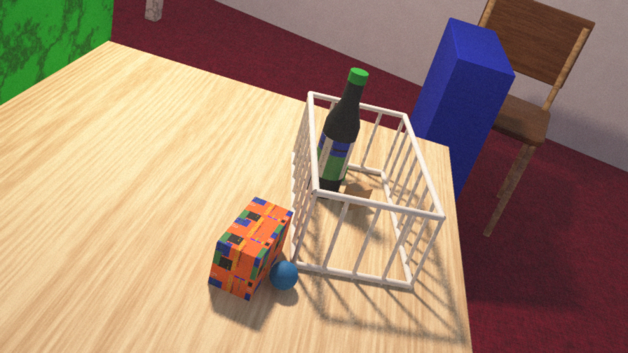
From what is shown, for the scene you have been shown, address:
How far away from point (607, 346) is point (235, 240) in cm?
171.0

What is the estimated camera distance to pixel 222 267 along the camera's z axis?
2.434ft

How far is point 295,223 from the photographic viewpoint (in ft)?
2.968

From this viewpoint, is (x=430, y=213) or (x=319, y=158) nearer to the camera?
(x=430, y=213)

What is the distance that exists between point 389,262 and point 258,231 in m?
0.200

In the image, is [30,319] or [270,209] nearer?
[30,319]

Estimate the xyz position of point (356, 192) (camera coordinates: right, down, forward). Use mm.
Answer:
(72, 28, 984)

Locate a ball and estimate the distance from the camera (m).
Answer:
(283,275), 0.766 m

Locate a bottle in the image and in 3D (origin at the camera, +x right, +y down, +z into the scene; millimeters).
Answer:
[340, 134], at (43, -70, 945)

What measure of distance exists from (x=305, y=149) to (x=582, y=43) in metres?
1.783

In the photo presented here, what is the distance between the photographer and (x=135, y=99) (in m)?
1.138

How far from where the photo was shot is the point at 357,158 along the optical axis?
117.2 cm

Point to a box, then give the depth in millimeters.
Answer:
(249, 248), 731 millimeters

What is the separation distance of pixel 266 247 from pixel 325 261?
12.0cm

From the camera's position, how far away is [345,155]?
0.971 metres

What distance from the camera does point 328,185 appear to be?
996 millimetres

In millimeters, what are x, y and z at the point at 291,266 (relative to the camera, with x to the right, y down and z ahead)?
(-30, 121, 776)

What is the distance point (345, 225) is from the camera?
37.77 inches

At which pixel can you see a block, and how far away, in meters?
(357, 191), 0.986 meters

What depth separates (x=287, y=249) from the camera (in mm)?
866
